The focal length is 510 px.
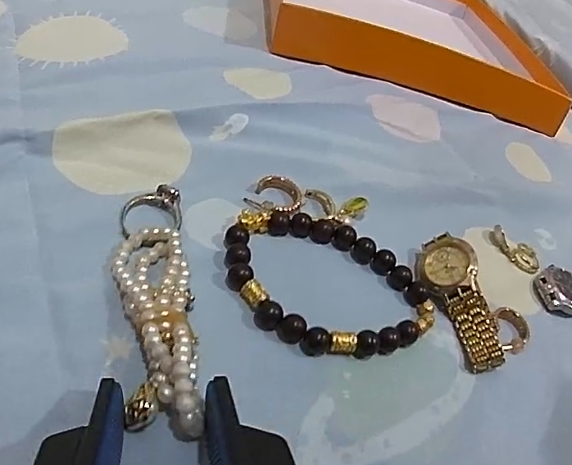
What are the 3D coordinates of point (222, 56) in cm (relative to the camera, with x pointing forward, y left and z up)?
(26.1, 3.1, 9.5)

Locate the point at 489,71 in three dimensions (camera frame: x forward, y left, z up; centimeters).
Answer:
(28.6, -13.1, 9.8)

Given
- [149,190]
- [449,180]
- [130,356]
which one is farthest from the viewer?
[449,180]

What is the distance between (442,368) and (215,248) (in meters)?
0.086

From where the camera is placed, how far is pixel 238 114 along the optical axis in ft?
0.727

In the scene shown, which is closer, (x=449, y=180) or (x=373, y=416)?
(x=373, y=416)

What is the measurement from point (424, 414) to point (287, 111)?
14.9cm

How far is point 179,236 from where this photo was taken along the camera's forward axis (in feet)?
0.537

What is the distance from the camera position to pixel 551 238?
23.1 centimetres

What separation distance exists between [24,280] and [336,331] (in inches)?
3.77

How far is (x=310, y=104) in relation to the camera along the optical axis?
9.64 inches

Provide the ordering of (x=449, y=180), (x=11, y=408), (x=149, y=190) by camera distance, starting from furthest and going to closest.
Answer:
1. (x=449, y=180)
2. (x=149, y=190)
3. (x=11, y=408)

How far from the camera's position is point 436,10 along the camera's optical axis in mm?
448

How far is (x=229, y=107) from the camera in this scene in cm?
22.3

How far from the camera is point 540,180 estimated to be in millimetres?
268

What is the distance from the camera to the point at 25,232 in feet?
0.489

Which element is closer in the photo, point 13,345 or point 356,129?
point 13,345

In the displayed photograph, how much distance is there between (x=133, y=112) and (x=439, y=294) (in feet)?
0.468

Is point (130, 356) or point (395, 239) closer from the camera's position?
point (130, 356)

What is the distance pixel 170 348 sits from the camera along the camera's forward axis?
13.3 centimetres

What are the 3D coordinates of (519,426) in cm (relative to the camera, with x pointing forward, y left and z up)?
(15.0, -8.3, -6.2)

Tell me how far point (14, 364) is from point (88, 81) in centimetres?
14.7

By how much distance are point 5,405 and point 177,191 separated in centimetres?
9.5
